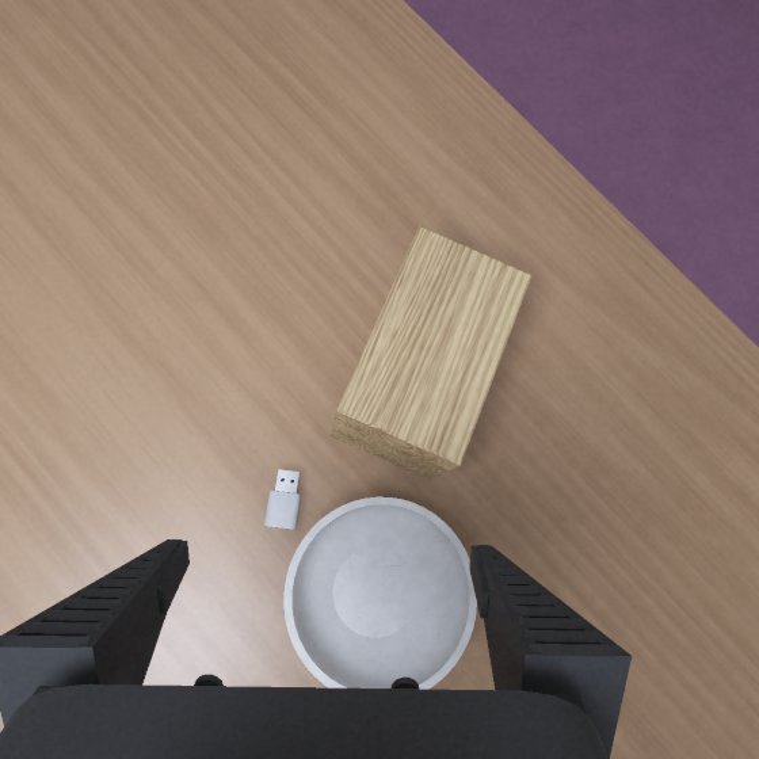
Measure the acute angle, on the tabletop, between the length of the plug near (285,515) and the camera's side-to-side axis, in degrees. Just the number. 83
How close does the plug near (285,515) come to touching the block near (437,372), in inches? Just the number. 1.0
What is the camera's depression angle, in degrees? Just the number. 74
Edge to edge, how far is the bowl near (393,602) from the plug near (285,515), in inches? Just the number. 0.6
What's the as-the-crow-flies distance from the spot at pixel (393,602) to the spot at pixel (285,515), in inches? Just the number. 2.9
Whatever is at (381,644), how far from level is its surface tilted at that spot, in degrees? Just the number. 29
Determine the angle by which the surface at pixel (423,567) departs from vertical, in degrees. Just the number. 59
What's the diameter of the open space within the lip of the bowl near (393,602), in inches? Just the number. 3.5
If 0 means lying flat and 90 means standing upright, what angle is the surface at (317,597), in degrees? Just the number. 34
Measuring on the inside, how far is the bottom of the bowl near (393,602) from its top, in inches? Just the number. 1.1
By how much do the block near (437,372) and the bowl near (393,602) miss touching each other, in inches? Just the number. 0.8
